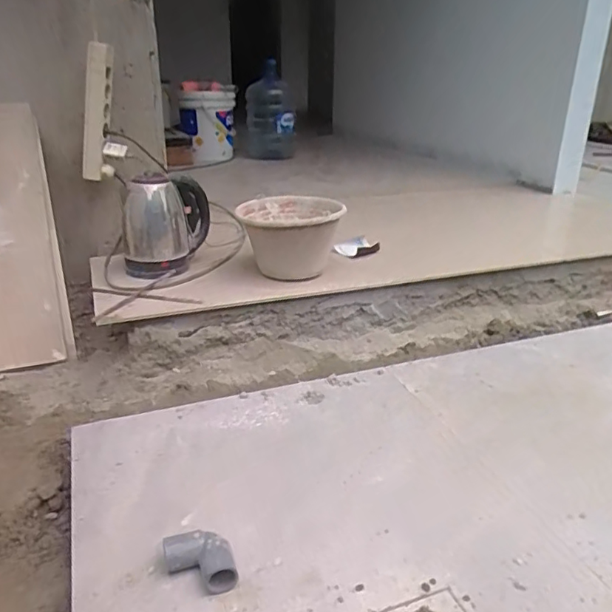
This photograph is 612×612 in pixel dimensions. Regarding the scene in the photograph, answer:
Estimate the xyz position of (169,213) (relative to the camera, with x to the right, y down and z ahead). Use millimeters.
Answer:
(-331, -225, 1332)

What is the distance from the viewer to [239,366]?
118.2 centimetres

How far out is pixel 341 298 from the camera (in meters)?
1.276

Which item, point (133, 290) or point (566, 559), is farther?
point (133, 290)

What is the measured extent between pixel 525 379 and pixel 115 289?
2.843 ft

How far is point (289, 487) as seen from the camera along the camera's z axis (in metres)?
0.797

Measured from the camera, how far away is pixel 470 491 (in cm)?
81.1

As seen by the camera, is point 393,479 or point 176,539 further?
point 393,479

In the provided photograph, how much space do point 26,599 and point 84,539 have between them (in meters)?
0.097

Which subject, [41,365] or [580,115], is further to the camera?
[580,115]

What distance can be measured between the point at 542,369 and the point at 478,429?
0.861ft

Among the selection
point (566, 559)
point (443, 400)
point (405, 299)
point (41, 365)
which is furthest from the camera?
point (405, 299)

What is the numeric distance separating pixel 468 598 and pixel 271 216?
3.142 feet

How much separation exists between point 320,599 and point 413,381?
1.686ft

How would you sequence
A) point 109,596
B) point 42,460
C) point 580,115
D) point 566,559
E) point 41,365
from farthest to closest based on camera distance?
point 580,115 > point 41,365 > point 42,460 > point 566,559 > point 109,596

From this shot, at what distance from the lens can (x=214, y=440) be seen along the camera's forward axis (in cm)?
87.8

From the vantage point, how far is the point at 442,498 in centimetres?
79.2

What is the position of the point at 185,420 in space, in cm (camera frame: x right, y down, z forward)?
(-20.2, 19.2, 91.9)

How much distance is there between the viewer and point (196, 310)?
113.4 centimetres

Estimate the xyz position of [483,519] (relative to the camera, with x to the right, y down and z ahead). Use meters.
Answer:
(0.245, 0.294, 0.757)

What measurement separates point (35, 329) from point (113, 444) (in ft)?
1.447

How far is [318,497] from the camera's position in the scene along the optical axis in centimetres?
78.6

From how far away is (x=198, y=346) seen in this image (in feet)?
3.812
